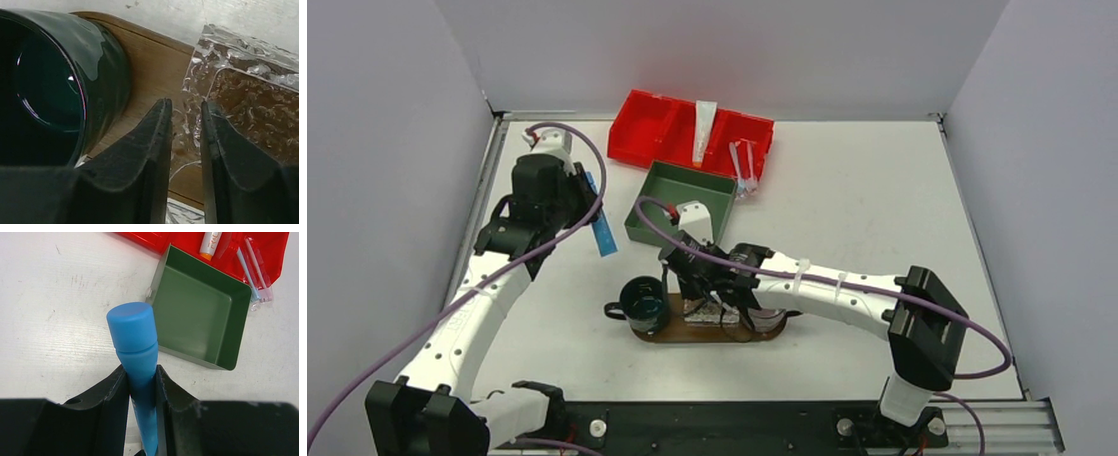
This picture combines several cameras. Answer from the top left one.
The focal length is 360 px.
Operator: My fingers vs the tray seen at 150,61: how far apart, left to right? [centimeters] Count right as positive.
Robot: -2.4
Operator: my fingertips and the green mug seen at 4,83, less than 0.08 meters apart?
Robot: no
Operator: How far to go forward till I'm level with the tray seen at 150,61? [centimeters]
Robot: 6.9
